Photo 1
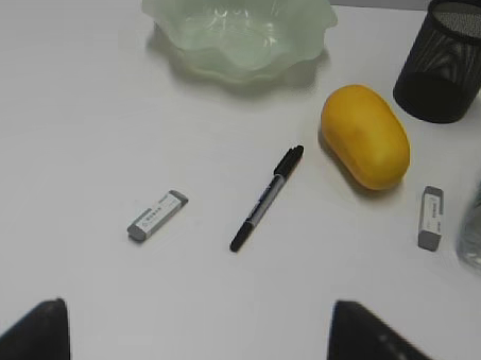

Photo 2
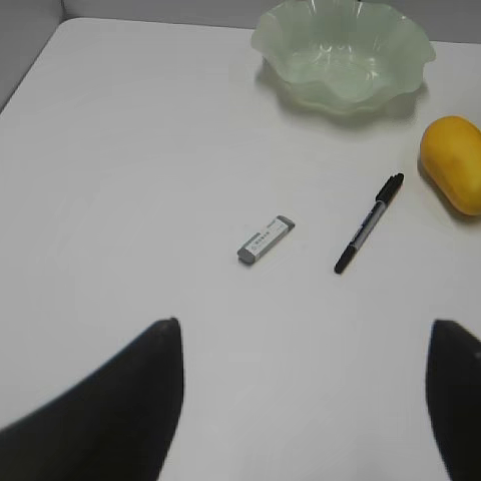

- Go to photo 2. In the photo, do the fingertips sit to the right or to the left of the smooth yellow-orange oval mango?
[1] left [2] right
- 1
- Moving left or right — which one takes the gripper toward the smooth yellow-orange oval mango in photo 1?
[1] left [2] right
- 2
